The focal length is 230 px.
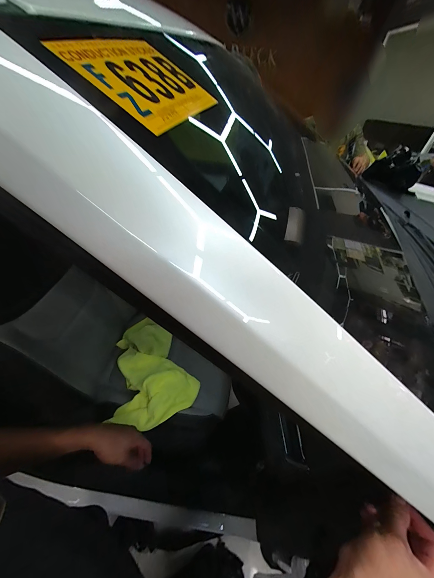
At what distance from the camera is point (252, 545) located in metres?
1.040

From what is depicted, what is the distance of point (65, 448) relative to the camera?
41.9 centimetres

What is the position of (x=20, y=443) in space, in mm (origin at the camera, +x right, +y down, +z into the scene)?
(-341, 268, 394)

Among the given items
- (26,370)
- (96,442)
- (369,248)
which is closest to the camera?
(96,442)

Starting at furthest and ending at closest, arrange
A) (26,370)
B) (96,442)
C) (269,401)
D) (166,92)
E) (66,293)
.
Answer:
(269,401), (66,293), (26,370), (96,442), (166,92)

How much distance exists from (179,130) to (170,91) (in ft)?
0.156

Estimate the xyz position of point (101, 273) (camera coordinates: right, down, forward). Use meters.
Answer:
(-0.412, -0.054, 0.809)

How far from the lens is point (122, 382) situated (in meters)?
0.847

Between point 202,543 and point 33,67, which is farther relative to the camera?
point 202,543

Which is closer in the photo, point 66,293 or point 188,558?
point 66,293

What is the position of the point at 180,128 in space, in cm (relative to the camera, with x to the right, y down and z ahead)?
(-3.2, -13.7, 19.4)

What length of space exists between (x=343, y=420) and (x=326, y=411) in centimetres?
1.7

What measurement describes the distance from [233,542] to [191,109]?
157.8 centimetres

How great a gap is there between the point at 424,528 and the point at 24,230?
782mm

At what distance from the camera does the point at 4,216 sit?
0.412m

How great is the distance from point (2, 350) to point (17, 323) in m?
0.081

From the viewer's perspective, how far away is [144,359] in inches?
33.27

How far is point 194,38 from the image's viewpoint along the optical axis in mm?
370

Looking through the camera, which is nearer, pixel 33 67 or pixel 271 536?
pixel 33 67

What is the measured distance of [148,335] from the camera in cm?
94.9

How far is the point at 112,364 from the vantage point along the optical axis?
871 mm

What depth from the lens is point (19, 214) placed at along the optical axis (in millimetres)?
410

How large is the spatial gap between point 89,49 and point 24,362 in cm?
66.7
